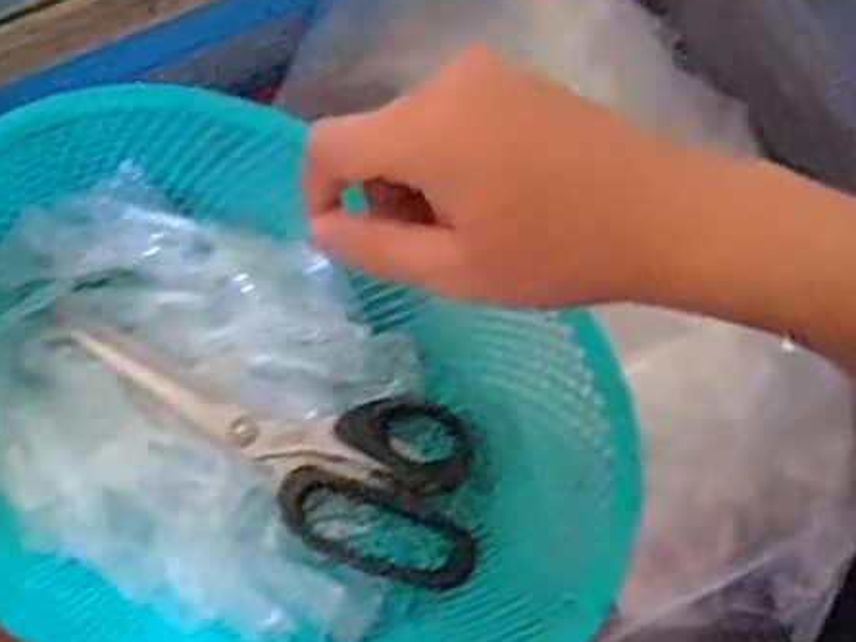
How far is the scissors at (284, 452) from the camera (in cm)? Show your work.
Edge pixels: (70, 337), (473, 439)
Physical size parallel to the image plane ≈ 18.9 cm
Size in pixels = √((473 - 70)² + (439 - 337)²) = 416 px
Focal length ≈ 1090 px
Depth = focal length · physical size / size in pixels = 1090 · 18.9 / 416 = 49.5 cm
